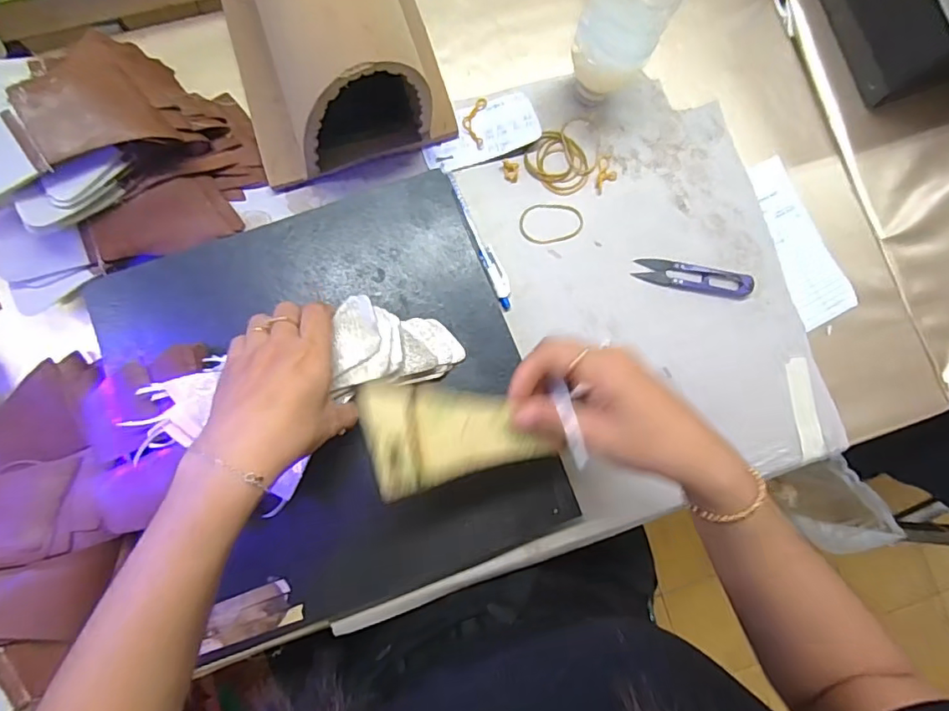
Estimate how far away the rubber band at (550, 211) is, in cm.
46.9
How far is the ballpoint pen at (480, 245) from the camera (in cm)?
45.9
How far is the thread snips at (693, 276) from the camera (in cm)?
46.5
